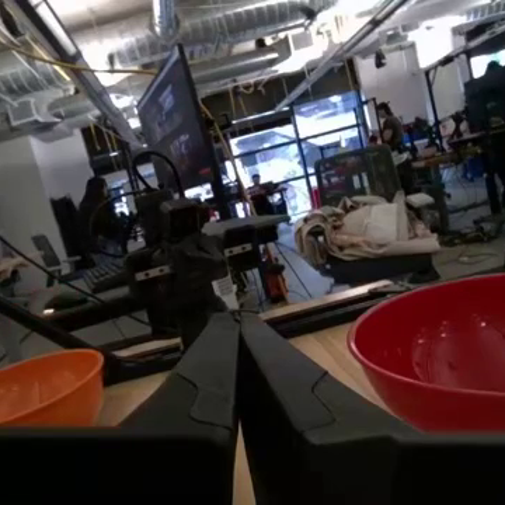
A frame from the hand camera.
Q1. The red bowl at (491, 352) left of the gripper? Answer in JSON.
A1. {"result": false}

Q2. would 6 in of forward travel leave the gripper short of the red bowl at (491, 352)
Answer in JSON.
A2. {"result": true}

